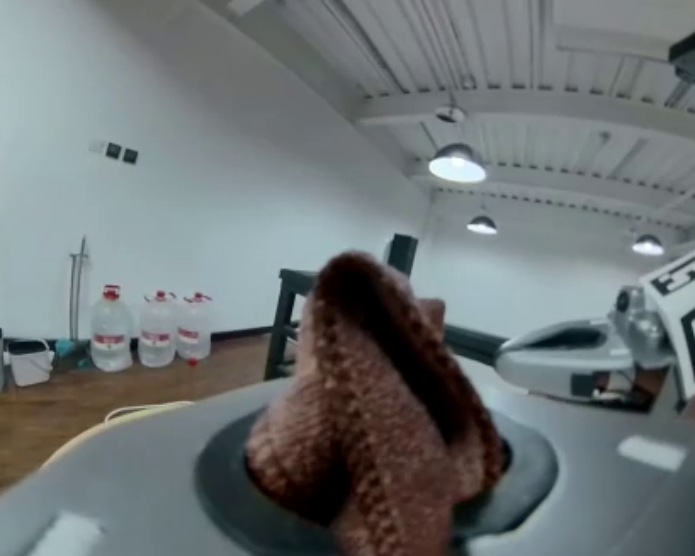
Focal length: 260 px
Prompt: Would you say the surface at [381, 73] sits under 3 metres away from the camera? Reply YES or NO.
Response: YES

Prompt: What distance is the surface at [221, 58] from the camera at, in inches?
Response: It's about 53 inches away.

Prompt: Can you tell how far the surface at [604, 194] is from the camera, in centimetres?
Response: Around 255 centimetres.

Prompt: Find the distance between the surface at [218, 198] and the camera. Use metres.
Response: Its depth is about 1.79 metres.

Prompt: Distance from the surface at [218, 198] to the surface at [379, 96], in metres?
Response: I'd say 2.14 metres.

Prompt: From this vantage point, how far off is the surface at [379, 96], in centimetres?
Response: Close to 251 centimetres.

